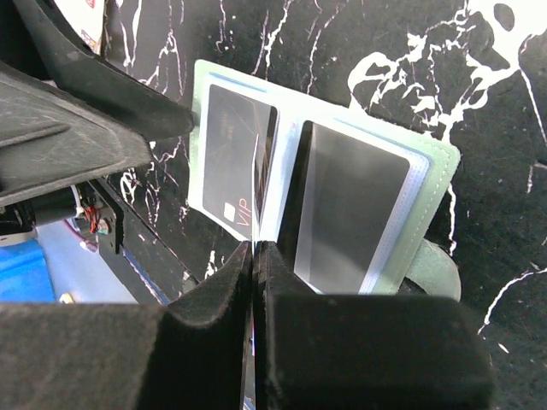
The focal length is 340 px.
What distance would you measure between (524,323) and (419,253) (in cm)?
4.6

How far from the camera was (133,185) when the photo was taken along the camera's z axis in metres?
0.323

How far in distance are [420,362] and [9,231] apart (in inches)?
16.58

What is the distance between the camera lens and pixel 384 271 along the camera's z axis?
0.162 m

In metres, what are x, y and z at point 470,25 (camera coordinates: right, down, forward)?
(0.068, -0.063, 0.115)

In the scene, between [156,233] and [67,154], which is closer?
[67,154]

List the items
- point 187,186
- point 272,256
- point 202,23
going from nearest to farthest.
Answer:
1. point 272,256
2. point 202,23
3. point 187,186

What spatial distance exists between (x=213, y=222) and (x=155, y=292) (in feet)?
0.501

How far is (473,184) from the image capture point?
0.421 feet

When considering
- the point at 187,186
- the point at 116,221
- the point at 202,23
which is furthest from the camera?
the point at 116,221

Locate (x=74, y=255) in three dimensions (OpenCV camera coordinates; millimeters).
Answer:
(-326, 78, 545)

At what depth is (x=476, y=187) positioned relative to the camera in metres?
0.128

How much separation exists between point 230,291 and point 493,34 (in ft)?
0.391

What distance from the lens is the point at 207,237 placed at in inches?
10.30

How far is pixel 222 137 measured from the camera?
20.3 centimetres

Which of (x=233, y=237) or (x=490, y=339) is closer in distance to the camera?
(x=490, y=339)

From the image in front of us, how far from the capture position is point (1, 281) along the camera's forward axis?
0.647 metres

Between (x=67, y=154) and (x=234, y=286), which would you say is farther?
(x=67, y=154)

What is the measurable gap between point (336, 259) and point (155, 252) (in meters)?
0.221

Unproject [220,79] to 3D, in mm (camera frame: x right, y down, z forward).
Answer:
(-31, -75, 195)

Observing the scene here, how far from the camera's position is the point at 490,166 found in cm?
12.3

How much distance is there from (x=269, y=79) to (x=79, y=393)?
17.4 cm

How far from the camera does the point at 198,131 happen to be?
0.217 m
